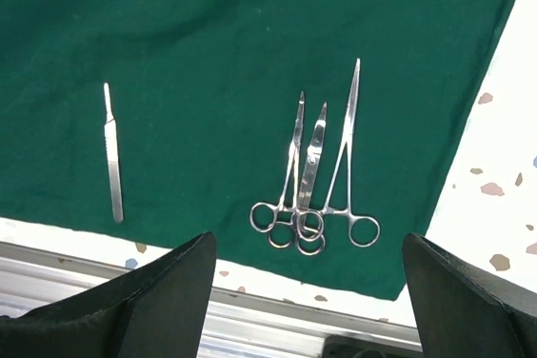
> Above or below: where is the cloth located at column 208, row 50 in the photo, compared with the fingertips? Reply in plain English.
In the photo, the cloth located at column 208, row 50 is above the fingertips.
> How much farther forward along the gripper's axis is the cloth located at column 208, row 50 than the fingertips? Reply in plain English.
Along the gripper's pointing direction, the cloth located at column 208, row 50 lies ahead of the fingertips by 184 mm.
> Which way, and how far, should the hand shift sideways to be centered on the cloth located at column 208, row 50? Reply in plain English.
The left/right displacement of the cloth located at column 208, row 50 relative to the tool tip is 78 mm left.
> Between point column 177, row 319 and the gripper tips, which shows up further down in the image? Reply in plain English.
In the image, point column 177, row 319 appears further down.
